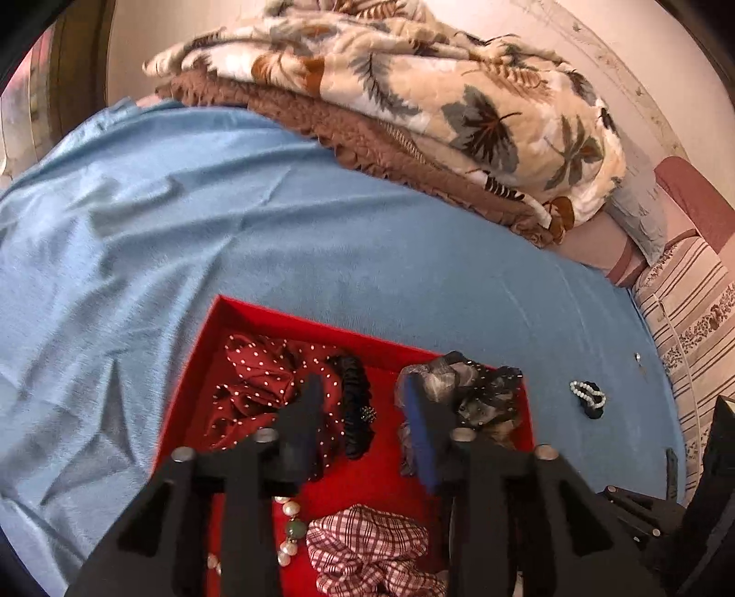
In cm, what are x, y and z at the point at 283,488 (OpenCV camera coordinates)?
(-2.2, 4.9, 6.3)

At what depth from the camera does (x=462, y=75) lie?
0.290m

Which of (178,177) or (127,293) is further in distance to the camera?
(178,177)

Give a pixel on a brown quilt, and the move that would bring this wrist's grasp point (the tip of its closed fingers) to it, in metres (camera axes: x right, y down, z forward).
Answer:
(367, 142), offset (0.003, -0.279, 0.236)

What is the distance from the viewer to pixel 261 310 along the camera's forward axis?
0.161 meters

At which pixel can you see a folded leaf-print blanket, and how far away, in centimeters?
(413, 92), 29.0 centimeters

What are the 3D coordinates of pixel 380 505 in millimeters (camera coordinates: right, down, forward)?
(9, 122, 142)

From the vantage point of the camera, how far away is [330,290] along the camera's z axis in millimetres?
231

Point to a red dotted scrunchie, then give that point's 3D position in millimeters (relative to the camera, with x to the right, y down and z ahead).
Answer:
(257,391), at (-55, 43, 133)

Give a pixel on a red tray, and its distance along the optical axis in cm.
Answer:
(294, 321), 16.6 cm

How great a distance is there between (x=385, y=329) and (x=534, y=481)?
0.178 meters

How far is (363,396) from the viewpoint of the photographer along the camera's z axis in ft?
0.496

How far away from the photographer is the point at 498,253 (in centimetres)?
37.3

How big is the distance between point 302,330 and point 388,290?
0.107m

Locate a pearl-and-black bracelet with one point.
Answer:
[587,397]

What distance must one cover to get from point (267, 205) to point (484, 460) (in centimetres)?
27.7

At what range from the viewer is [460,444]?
0.235ft

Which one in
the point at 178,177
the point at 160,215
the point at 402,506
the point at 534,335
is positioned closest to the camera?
the point at 402,506

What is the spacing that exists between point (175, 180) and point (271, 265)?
17.0 cm

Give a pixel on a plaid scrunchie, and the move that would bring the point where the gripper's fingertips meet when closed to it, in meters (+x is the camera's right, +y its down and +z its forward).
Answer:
(367, 546), offset (0.001, 0.081, -0.030)

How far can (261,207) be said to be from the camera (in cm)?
25.4

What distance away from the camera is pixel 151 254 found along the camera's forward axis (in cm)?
18.4

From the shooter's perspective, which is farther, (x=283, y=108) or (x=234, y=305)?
(x=283, y=108)
